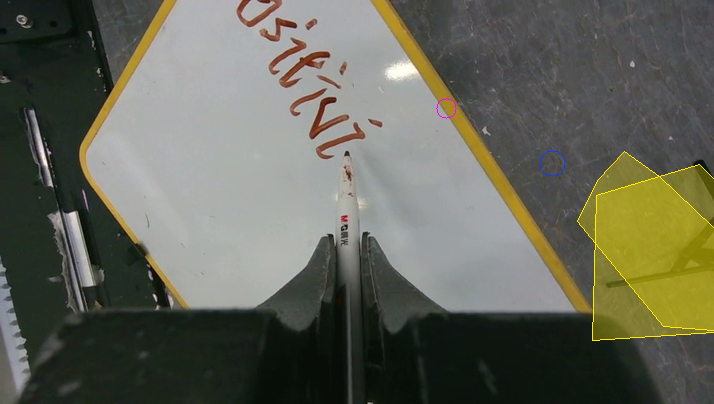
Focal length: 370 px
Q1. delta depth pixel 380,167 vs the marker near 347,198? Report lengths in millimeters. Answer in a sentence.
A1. The depth of pixel 380,167 minus the depth of the marker near 347,198 comes out to 38 millimeters.

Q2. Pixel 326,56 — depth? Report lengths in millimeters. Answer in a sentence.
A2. The scene depth at pixel 326,56 is 186 millimeters.

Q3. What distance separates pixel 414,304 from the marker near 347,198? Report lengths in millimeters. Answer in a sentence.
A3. The straight-line distance between pixel 414,304 and the marker near 347,198 is 83 millimeters.

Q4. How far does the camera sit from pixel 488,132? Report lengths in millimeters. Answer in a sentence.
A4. The z-distance from the camera to pixel 488,132 is 390 millimeters.

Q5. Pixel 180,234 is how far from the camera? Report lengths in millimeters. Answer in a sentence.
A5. From the lens, pixel 180,234 is about 282 millimeters away.

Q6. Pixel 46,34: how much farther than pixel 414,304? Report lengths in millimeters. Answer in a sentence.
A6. Pixel 46,34 is farther from the camera than pixel 414,304 by 242 millimeters.

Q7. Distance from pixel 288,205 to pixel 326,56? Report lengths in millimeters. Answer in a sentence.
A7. Measured point to point, pixel 326,56 and pixel 288,205 are 92 millimeters apart.

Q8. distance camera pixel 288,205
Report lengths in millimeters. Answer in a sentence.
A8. In this image, the depth of pixel 288,205 is roughly 230 millimeters.

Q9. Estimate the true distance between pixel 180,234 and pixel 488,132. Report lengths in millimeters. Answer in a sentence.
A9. Going straight from pixel 180,234 to pixel 488,132 covers 316 millimeters.

